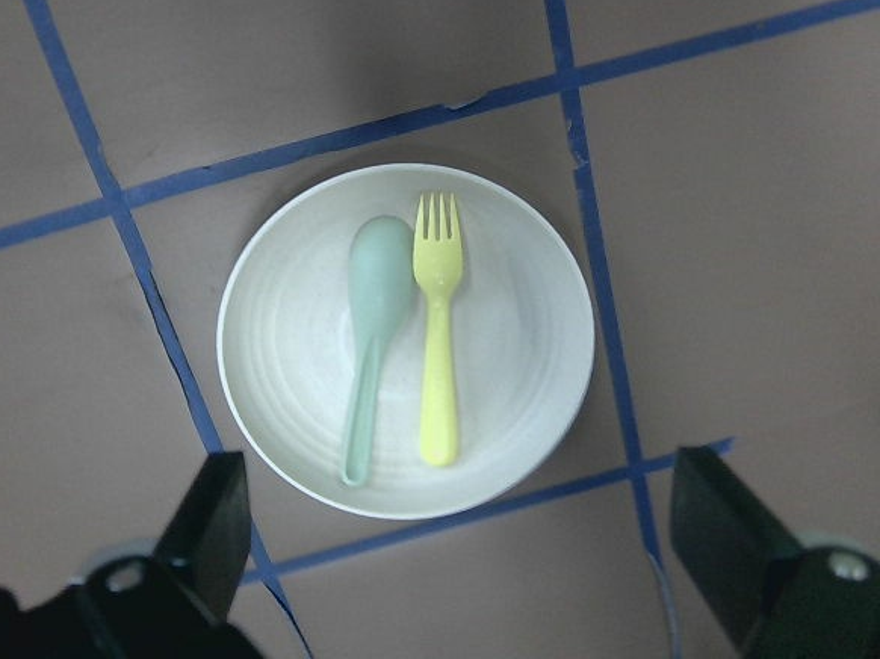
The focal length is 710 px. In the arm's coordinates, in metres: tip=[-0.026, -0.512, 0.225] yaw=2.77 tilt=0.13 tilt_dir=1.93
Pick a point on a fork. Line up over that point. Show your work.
Fork: pixel (437, 244)
Spot straight below the gripper: (401, 240)
Gap right in the image ≈ 0.018 m
Gap up in the image ≈ 0.001 m
Image right, in the arm's axes = (cos(yaw), sin(yaw)) = (cos(2.77), sin(2.77)) = (-0.932, 0.363)
Image up, in the arm's axes = (-sin(yaw), cos(yaw)) = (-0.363, -0.932)
Move = gap right × image right + gap up × image up = 0.018 × (-0.932, 0.363) + 0.001 × (-0.363, -0.932) = (-0.017, 0.006) m
Goal = tip + move = (-0.026, -0.512) + (-0.017, 0.006) = (-0.043, -0.506) m
Length of the move = √((-0.017)² + 0.006²) = 0.018 m
Already lined up (within 0.02 m)? 0.018 < 0.02, so yes
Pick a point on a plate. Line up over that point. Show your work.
Plate: pixel (522, 303)
Spot straight below the gripper: (401, 240)
Gap right in the image ≈ 0.067 m
Gap up in the image ≈ -0.040 m
Image right, in the arm's axes = (cos(yaw), sin(yaw)) = (cos(2.77), sin(2.77)) = (-0.932, 0.363)
Image up, in the arm's axes = (-sin(yaw), cos(yaw)) = (-0.363, -0.932)
Move = gap right × image right + gap up × image up = 0.067 × (-0.932, 0.363) + (-0.040) × (-0.363, -0.932) = (-0.048, 0.062) m
Goal = tip + move = (-0.026, -0.512) + (-0.048, 0.062) = (-0.074, -0.450) m
Length of the move = √((-0.048)² + 0.062²) = 0.078 m
Already lined up (within 0.02 m)? 0.078 ≥ 0.02, so no
